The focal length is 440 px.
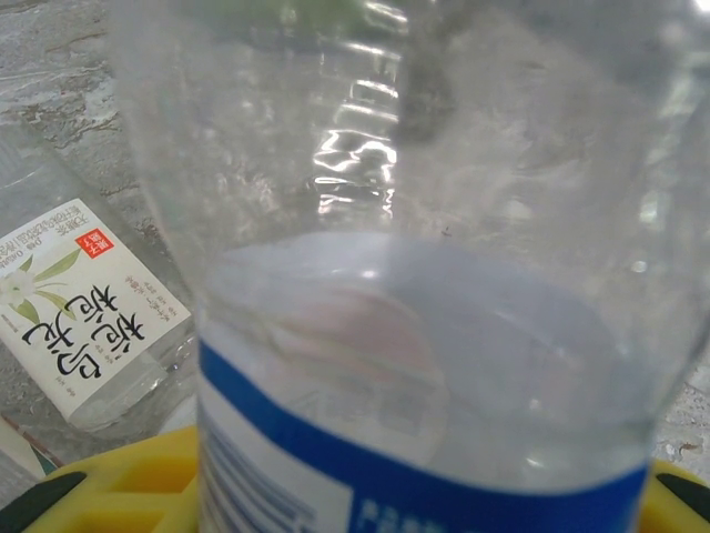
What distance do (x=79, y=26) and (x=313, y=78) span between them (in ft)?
0.584

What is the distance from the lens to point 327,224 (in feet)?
0.942

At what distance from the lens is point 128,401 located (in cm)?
16.8

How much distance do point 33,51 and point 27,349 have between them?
0.250 metres

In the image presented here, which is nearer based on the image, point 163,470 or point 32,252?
point 163,470

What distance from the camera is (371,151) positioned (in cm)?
32.9

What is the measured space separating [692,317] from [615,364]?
8.3 centimetres

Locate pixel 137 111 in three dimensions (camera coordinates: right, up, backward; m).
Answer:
(-0.153, 0.106, -0.295)

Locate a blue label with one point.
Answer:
[433, 493]

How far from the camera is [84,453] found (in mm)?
195

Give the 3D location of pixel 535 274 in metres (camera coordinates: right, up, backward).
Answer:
(0.116, -0.005, -0.289)

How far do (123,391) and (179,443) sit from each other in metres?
0.115

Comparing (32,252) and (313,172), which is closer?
(32,252)

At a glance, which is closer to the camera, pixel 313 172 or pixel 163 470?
pixel 163 470

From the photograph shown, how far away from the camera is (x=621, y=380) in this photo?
0.866ft

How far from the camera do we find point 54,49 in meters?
0.309

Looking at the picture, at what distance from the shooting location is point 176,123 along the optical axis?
30.2cm

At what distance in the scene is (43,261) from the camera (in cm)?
18.2
